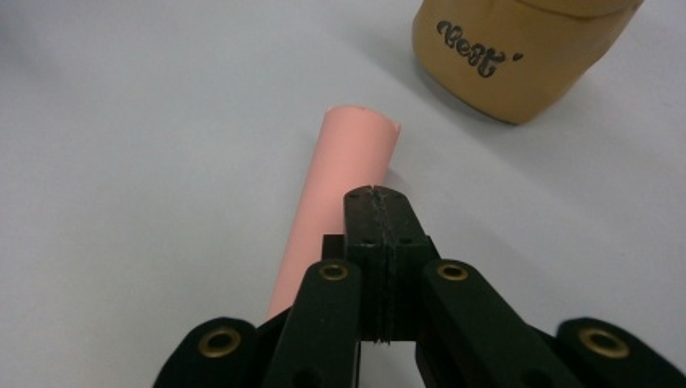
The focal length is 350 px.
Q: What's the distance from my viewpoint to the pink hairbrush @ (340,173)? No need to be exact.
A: Close to 12 cm.
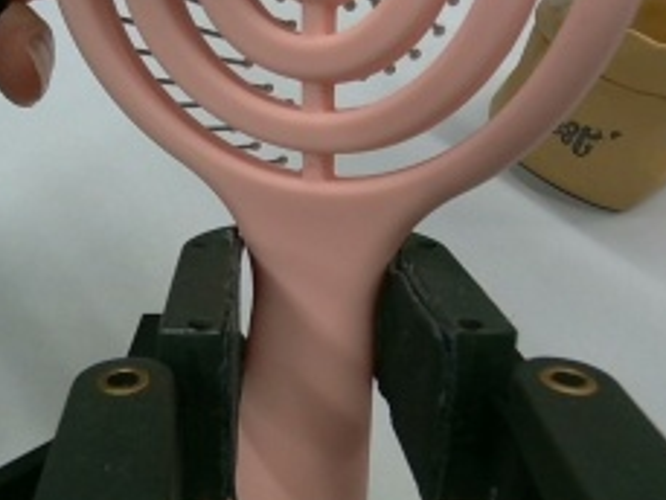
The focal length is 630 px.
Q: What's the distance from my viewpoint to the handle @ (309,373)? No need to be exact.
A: Close to 9 cm.
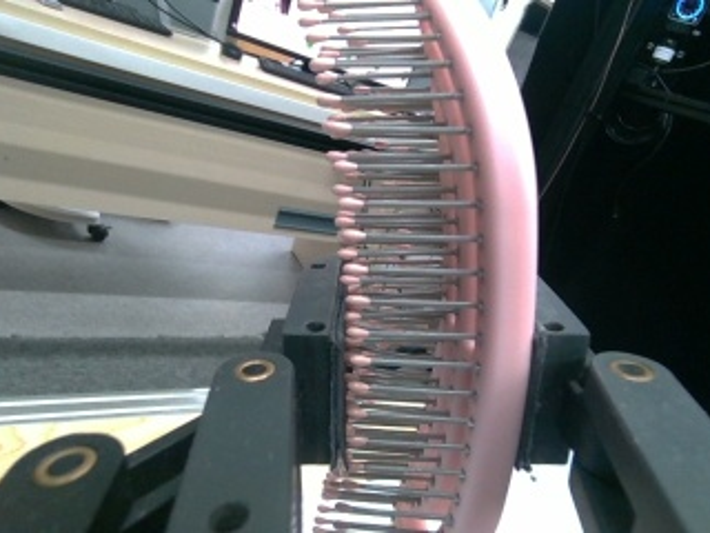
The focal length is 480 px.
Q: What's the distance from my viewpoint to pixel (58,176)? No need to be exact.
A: Close to 111 cm.
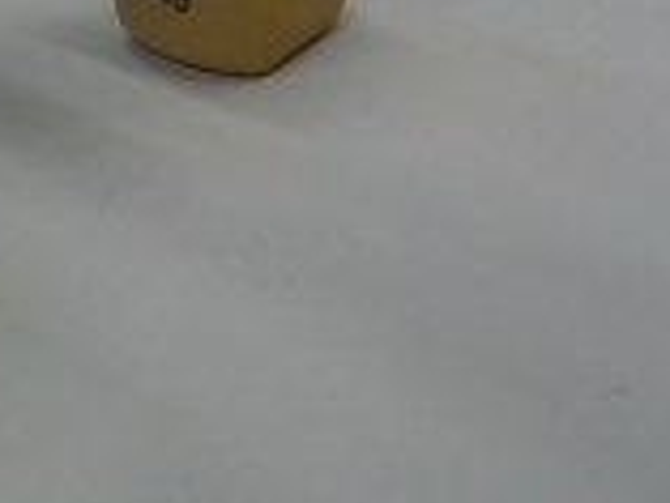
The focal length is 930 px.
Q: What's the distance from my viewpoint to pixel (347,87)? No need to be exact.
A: Close to 31 cm.
